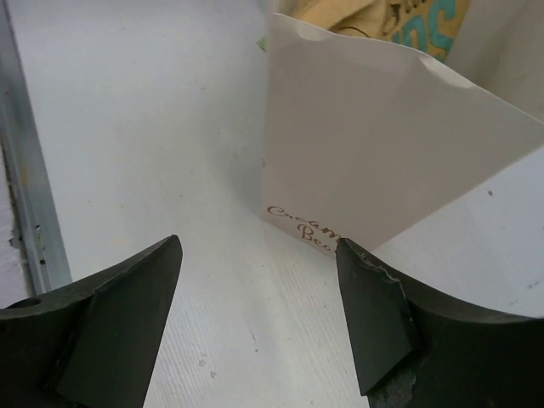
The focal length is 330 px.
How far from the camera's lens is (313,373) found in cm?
33.2

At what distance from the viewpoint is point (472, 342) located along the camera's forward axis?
50 millimetres

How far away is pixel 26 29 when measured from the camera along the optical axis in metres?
0.43

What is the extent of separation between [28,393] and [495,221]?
1.480 ft

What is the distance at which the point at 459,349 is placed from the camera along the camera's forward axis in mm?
53

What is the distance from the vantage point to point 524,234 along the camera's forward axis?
15.21 inches

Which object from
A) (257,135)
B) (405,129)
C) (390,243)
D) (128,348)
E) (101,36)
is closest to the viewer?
(128,348)

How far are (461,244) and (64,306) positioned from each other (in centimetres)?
40.4

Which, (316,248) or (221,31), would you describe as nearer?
(316,248)

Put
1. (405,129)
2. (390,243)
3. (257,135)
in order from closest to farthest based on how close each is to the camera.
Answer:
(405,129)
(390,243)
(257,135)

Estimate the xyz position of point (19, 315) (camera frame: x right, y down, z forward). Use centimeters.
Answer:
(-4.7, 2.0, 6.1)

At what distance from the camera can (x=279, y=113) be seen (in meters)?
0.17

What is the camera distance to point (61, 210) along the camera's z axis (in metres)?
0.36

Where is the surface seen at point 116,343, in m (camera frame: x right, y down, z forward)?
(-0.042, 0.036, 0.089)

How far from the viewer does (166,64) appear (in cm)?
42.7

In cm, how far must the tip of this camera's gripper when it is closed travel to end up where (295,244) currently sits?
22.3

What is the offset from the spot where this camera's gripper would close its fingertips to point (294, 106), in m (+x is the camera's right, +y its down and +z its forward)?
(0.017, -0.067, 0.016)

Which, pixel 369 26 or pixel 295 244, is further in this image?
pixel 295 244

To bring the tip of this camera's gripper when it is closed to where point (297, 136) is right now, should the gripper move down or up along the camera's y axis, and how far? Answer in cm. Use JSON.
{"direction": "up", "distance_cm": 5.8}

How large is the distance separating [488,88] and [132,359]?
1.002 ft

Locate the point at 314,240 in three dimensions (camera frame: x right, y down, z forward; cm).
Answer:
(4.3, 3.2, 34.6)

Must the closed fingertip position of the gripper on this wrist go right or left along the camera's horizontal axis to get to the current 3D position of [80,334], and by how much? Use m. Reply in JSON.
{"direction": "left", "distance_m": 0.036}

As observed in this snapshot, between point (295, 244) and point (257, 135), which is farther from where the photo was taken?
point (257, 135)

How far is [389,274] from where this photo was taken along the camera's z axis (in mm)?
99

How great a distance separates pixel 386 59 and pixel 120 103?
37.3cm

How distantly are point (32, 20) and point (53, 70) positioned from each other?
0.09m

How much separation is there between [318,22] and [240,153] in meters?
0.26
